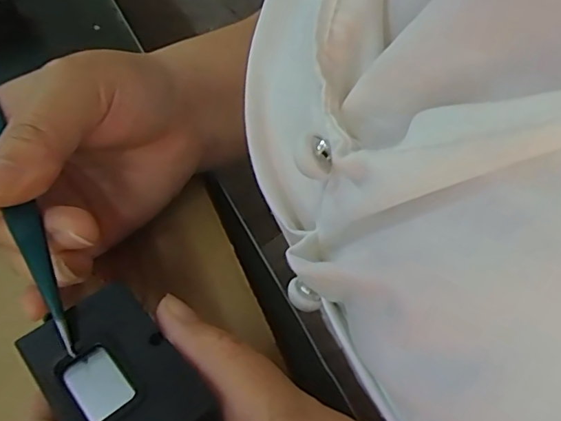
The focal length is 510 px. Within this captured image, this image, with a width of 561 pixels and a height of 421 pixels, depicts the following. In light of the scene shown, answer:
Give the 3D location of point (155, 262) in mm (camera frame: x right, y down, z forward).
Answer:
(-53, 22, 223)

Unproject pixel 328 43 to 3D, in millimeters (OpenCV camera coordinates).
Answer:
(12, -41, 123)

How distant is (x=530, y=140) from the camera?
74 mm

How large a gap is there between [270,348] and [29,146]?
0.346 feet

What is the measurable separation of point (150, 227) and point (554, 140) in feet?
0.624

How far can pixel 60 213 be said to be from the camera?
6.18 inches

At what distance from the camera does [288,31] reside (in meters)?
0.149

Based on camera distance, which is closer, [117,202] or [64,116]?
[64,116]

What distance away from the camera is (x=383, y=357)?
0.128 m

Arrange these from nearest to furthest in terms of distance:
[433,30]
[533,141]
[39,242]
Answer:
1. [533,141]
2. [433,30]
3. [39,242]

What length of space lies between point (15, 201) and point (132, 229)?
0.244 ft

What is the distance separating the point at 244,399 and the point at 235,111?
6.21 inches

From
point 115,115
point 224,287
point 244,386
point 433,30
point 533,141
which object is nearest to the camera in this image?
point 533,141

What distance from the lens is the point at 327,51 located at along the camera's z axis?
0.122 metres

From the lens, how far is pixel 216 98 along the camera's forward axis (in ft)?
0.778

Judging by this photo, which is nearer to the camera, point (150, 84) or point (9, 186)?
point (9, 186)

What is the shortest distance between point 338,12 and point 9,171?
10.2 cm

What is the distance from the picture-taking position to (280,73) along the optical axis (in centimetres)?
14.9

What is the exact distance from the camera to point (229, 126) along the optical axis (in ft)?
0.820

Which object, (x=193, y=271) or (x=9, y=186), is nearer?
(x=9, y=186)

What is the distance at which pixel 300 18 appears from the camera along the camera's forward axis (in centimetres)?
14.7

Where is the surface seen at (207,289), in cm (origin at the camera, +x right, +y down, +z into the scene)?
(-3.0, 3.2, 21.2)

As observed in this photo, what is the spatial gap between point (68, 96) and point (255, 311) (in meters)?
0.102
